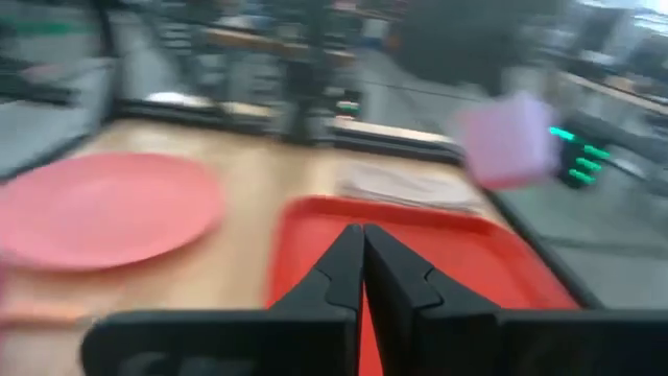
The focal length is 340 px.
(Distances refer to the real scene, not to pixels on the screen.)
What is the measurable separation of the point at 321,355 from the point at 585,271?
8.048 feet

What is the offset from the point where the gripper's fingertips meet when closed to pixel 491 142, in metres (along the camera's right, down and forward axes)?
(0.157, -0.065, 0.248)

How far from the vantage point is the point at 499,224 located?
1.807 ft

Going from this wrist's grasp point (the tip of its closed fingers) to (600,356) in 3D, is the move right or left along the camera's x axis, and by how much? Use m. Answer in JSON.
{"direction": "right", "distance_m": 0.018}

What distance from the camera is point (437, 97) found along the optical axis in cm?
457.5

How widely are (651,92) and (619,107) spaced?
0.232m

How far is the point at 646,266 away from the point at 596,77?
186.2 cm

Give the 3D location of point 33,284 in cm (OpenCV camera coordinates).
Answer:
(-27.2, 8.9, 30.6)

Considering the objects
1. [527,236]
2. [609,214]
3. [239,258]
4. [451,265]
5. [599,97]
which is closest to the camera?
[239,258]

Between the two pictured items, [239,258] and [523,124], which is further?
[239,258]

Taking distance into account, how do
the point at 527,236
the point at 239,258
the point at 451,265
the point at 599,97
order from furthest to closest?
the point at 599,97 > the point at 527,236 > the point at 451,265 > the point at 239,258

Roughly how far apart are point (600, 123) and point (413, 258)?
3.763m

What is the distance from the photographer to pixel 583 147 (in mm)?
2908

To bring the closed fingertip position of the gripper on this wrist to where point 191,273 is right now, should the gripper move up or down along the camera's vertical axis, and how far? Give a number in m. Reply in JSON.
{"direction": "down", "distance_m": 0.072}

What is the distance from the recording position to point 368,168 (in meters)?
0.624

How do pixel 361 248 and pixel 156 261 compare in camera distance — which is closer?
pixel 361 248

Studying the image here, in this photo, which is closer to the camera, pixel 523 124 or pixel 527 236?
pixel 523 124

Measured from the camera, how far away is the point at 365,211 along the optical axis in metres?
0.494

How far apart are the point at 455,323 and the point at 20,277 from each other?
0.410m

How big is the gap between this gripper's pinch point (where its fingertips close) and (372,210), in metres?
0.389

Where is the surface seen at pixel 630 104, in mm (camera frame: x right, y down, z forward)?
(2658, -725, 2996)

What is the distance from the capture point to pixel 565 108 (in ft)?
10.758

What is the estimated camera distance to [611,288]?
1.844 metres

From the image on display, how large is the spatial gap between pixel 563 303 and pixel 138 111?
2.479 ft

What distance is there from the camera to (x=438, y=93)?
467.7 cm

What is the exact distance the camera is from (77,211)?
1.318 feet

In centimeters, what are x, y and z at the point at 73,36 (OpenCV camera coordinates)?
(-286.2, -165.9, 371.3)
